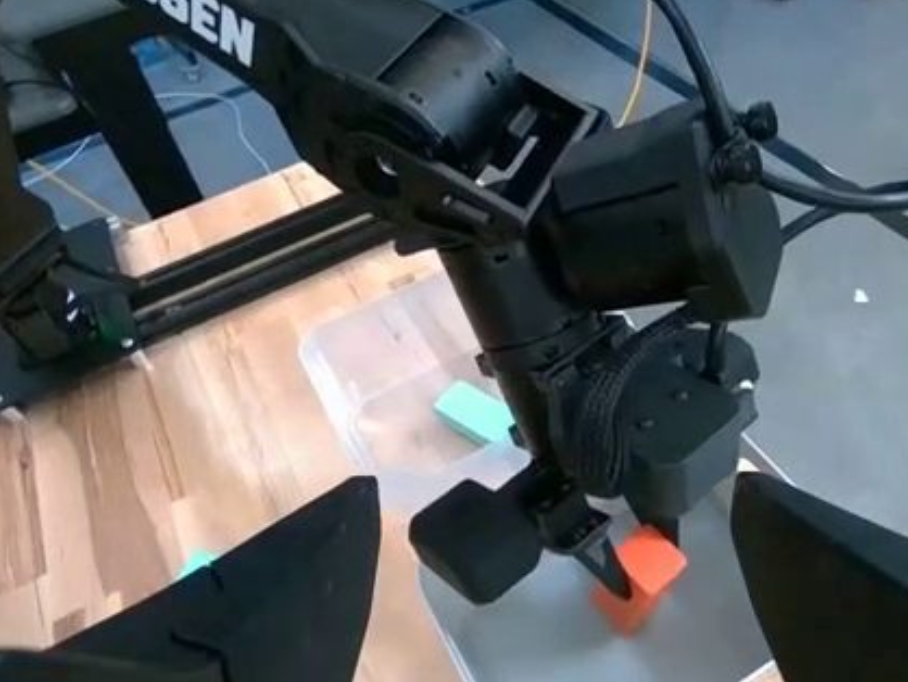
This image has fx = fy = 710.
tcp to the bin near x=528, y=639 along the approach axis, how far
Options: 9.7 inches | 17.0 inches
9.7 inches
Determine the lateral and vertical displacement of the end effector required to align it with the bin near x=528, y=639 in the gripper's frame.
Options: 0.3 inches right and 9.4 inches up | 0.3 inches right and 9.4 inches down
0.3 inches right and 9.4 inches down
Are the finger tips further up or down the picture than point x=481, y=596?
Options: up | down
up
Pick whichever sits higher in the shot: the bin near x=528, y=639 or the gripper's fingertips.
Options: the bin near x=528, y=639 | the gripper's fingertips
the gripper's fingertips
